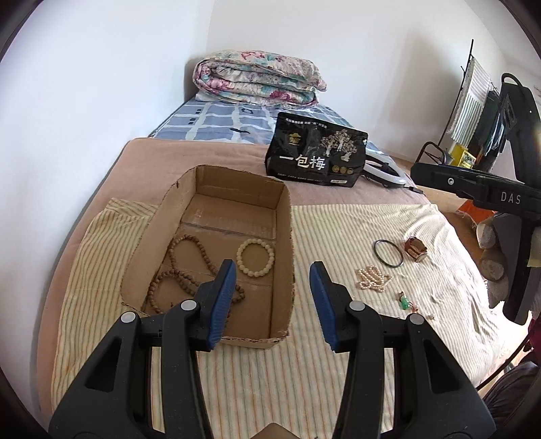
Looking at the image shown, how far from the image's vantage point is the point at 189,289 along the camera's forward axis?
22.8cm

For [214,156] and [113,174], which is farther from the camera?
[214,156]

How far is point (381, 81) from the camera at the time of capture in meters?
1.384

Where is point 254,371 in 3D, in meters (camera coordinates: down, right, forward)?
(0.175, -0.019, 0.180)

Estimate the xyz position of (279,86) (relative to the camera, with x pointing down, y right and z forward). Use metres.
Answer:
(-0.701, 0.041, 1.008)

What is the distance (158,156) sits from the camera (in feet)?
1.467

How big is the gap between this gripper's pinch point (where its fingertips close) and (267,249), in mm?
176

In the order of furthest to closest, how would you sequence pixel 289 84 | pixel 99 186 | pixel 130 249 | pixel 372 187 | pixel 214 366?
pixel 289 84 → pixel 372 187 → pixel 99 186 → pixel 130 249 → pixel 214 366

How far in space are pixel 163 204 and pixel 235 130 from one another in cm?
50.0

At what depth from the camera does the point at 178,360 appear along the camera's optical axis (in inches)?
1.83

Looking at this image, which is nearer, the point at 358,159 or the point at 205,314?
the point at 205,314

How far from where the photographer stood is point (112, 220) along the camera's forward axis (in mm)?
278

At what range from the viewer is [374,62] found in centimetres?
126.8

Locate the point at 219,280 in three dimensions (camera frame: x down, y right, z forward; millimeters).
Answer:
(32, -25, 94)

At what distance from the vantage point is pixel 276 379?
17.6 cm

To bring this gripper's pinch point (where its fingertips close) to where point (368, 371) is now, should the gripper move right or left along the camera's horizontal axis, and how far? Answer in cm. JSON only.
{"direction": "right", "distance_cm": 2.8}

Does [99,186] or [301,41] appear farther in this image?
[301,41]

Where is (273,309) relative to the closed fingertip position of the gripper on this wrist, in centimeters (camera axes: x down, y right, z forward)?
(8.3, 0.2, 10.4)

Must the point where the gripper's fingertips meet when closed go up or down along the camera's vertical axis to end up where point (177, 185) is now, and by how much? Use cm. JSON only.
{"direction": "up", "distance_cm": 7.5}

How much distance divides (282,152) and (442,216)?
1.847 ft

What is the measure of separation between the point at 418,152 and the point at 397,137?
40.2cm

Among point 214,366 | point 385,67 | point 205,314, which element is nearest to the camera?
point 205,314

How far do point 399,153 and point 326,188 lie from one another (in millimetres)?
2004

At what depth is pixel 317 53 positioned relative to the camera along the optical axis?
4.021ft

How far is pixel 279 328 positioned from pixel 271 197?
0.228 metres

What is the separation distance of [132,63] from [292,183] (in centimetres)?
53.9

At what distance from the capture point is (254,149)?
1.833 feet
